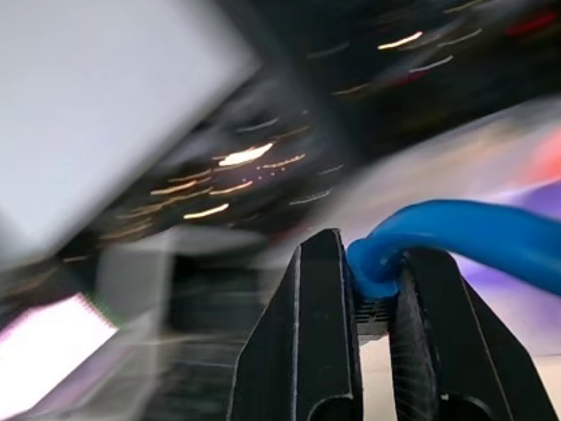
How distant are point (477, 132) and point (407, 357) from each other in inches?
30.86

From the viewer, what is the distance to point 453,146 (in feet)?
2.611

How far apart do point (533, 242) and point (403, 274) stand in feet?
0.065

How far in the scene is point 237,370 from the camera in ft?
0.214

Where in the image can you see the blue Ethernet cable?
(541, 248)

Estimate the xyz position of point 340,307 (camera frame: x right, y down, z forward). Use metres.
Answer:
(0.008, 0.013, 0.070)

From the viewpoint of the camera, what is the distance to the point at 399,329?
0.254ft

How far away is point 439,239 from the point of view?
0.239 ft

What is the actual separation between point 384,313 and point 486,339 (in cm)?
2.0

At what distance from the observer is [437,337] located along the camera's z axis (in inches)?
2.55

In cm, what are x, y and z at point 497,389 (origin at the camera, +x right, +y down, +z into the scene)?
(2.6, 2.1, 6.0)

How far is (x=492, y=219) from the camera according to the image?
0.069m

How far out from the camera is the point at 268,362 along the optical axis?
0.065m

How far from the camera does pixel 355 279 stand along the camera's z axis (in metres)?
0.081
